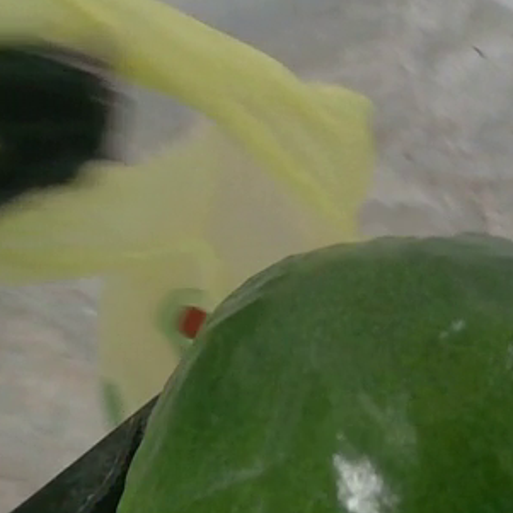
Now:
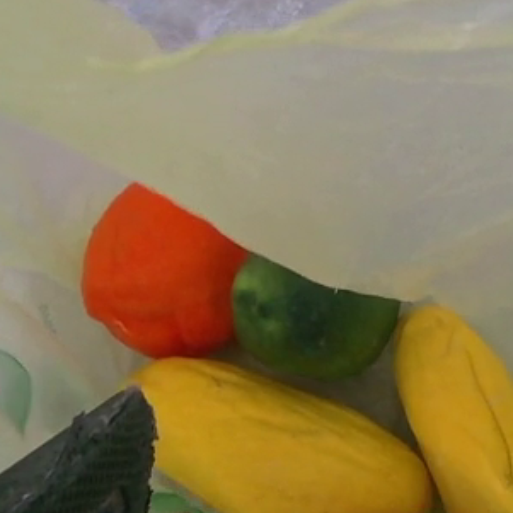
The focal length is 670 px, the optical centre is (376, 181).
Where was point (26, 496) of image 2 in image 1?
on the gripper
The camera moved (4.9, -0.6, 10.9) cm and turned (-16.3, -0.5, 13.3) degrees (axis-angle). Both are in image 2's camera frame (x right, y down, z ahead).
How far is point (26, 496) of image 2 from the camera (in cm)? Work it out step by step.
In image 1: it moves with the camera, so can't triangulate
Estimated depth ≈ 6.4 cm
